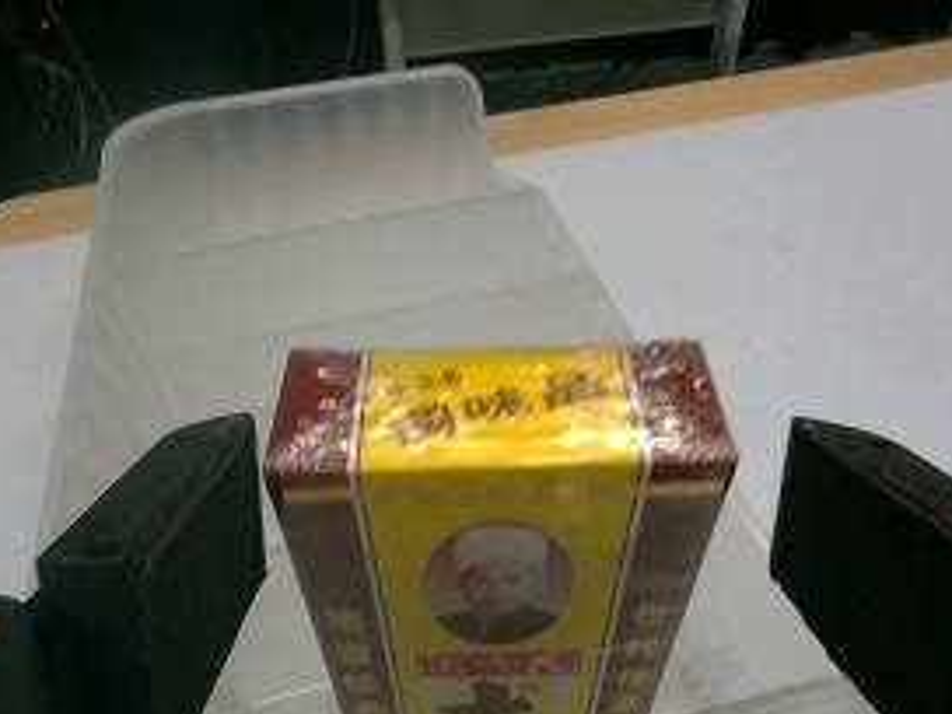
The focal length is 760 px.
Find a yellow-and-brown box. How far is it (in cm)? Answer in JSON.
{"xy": [498, 481], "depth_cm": 9.4}
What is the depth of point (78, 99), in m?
1.474
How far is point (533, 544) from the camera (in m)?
0.102
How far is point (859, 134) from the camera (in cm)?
40.3
